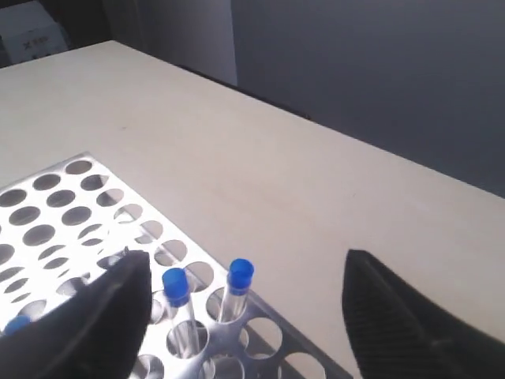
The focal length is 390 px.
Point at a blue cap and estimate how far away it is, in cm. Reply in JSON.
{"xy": [176, 288], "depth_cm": 18.1}
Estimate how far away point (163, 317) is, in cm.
20.9
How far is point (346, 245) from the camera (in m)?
0.362
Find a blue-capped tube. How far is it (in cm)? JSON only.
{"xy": [241, 272], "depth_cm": 18.3}
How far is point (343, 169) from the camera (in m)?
0.465
